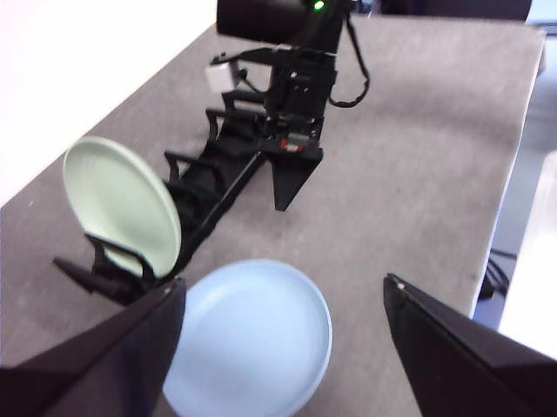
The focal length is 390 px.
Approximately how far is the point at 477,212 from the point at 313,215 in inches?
8.43

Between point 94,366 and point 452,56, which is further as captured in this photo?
point 452,56

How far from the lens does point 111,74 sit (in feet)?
2.77

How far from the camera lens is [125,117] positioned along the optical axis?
831mm

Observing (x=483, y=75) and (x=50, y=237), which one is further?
(x=483, y=75)

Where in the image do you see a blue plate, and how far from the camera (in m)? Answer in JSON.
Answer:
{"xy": [248, 334], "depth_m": 0.464}

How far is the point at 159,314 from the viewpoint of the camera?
0.11 metres

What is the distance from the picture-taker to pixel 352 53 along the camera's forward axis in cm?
83.2

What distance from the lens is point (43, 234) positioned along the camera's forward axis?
0.65 meters

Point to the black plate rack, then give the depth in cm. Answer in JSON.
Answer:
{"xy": [218, 187], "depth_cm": 59.6}

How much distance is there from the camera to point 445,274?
0.47m

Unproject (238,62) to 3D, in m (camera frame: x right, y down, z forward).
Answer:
(-0.049, -0.153, 0.413)

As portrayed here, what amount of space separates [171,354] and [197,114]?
72.5cm

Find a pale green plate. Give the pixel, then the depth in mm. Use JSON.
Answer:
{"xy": [122, 204], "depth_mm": 524}

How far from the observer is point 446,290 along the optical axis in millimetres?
456

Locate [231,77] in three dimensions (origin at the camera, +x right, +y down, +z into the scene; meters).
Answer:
(-0.054, -0.135, 0.406)

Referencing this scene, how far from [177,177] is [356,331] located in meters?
0.36

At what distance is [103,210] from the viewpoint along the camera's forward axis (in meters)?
0.54

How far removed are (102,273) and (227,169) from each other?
0.794ft

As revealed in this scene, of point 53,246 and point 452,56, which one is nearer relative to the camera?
point 53,246
